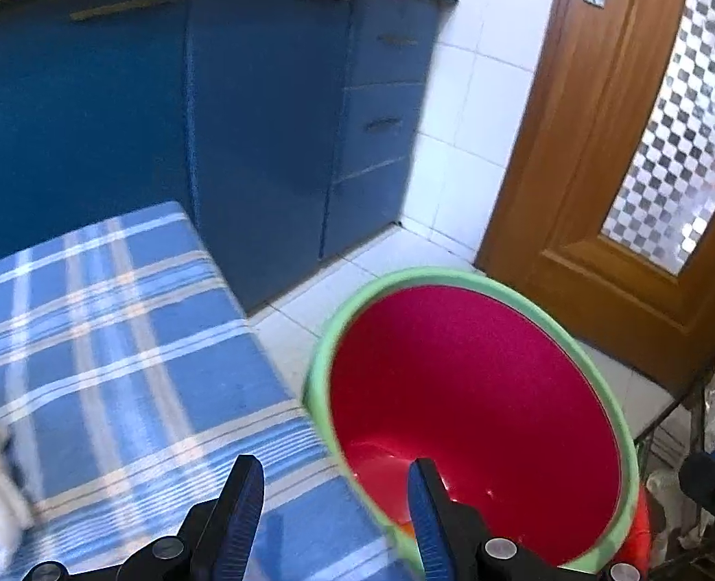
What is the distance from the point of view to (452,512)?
8.7 cm

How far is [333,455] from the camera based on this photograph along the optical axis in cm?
19.7

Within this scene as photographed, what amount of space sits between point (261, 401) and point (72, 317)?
0.148 m

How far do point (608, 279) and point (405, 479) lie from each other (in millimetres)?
849

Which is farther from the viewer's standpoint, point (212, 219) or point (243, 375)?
point (212, 219)

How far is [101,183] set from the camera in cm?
51.8

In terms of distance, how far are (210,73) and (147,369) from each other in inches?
21.47

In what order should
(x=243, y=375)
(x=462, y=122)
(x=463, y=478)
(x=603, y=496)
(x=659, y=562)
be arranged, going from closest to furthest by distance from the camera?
(x=243, y=375), (x=603, y=496), (x=463, y=478), (x=659, y=562), (x=462, y=122)

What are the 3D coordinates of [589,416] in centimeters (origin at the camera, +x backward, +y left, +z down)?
(-30.2, -19.4, 9.7)

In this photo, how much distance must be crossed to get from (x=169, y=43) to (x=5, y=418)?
0.540 meters

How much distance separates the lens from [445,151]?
1.208 metres

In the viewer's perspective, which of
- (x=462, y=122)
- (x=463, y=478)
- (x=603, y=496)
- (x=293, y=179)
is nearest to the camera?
(x=603, y=496)

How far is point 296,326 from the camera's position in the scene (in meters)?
1.019

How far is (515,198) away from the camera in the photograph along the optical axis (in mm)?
1016

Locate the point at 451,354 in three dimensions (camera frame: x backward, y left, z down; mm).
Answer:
(-377, -86, 57)

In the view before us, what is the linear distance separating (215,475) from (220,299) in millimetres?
125

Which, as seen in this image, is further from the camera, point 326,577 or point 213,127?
point 213,127

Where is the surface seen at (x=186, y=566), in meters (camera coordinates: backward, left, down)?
(-0.064, 0.033, 0.052)

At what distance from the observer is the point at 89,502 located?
149mm

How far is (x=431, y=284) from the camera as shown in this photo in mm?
334

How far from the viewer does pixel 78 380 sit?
0.199 metres

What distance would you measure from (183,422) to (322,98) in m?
0.786

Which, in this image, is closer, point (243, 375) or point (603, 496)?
point (243, 375)
